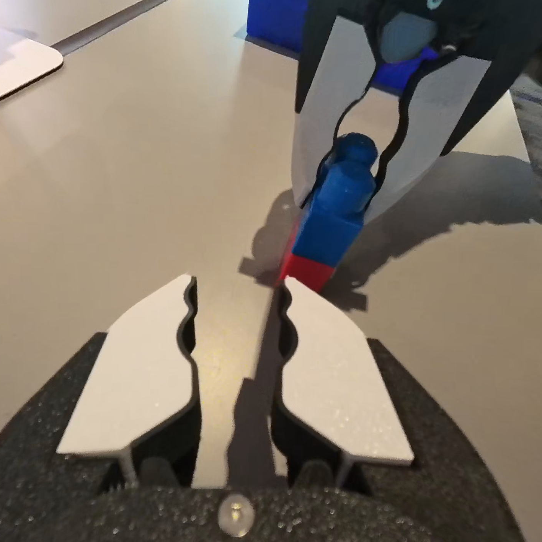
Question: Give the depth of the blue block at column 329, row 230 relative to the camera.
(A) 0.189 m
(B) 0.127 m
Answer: (A) 0.189 m

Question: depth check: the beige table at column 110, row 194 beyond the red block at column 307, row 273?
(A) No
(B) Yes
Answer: (B) Yes

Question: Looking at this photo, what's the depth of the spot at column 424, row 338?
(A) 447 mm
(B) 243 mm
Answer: (B) 243 mm

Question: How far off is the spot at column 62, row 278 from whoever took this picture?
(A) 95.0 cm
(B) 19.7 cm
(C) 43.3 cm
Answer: (B) 19.7 cm

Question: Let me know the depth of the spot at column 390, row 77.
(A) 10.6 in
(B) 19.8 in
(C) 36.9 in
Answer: (B) 19.8 in

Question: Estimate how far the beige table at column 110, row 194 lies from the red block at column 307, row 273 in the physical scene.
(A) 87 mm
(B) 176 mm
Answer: (B) 176 mm

